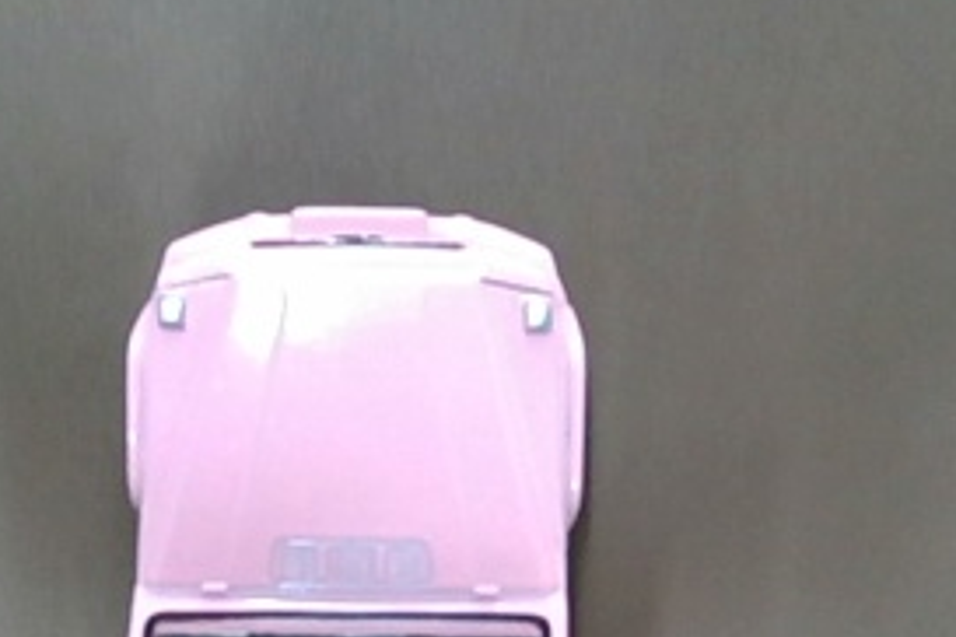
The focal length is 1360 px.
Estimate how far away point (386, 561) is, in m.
0.14
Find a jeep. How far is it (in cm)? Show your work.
Location: (355, 488)
Opposite edges: (127, 476), (583, 476)
Size in the image = 583 - 127 = 456 px
Real size ≈ 4.9 cm
Distance from the camera = focal length × real size / size in the image = 1360 × 4.9 / 456 = 14.6 cm
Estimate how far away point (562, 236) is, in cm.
17.2
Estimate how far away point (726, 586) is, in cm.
17.7
